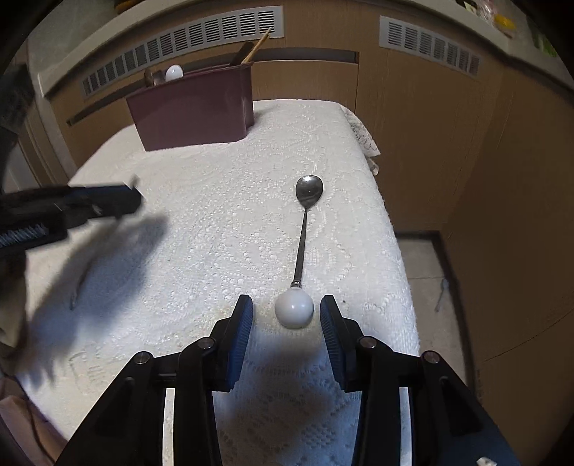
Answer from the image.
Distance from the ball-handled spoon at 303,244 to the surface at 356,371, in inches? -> 4.0 inches.
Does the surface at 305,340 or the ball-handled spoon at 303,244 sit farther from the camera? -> The ball-handled spoon at 303,244.
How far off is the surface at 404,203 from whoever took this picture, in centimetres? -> 61.4 centimetres.
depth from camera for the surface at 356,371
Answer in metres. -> 0.067 metres.
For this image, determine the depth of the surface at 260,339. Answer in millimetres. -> 117 millimetres.
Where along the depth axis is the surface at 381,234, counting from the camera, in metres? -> 0.162 metres.
